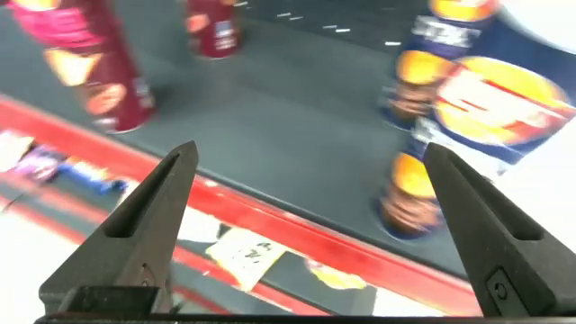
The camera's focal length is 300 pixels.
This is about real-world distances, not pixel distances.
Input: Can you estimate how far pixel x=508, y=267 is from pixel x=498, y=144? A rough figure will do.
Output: 0.09 m
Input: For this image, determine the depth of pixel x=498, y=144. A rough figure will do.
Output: It's 0.15 m away.
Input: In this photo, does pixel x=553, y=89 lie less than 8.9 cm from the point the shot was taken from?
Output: No.
